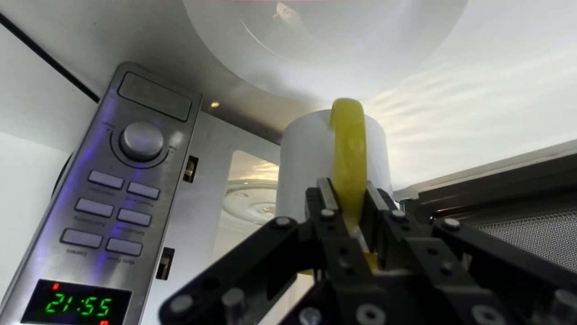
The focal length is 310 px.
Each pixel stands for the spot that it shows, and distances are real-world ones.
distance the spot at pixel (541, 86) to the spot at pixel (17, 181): 65.0 cm.
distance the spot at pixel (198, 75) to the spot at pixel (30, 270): 20.4 cm.
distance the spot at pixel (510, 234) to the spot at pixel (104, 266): 43.2 cm.
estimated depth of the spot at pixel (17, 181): 45.0 cm.
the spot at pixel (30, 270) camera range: 19.1 cm.
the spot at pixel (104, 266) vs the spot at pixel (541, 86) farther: The spot at pixel (541, 86).
